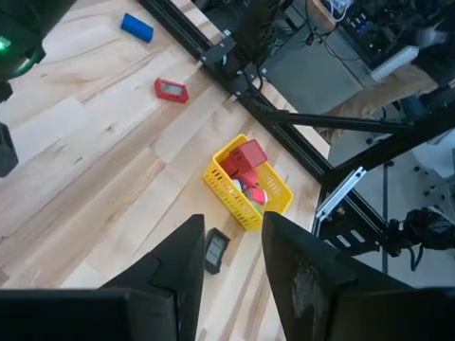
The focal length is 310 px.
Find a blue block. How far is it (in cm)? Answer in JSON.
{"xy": [136, 26], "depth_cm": 60.8}
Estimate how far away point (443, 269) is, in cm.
290.4
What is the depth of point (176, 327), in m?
0.058
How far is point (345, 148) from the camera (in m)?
2.915
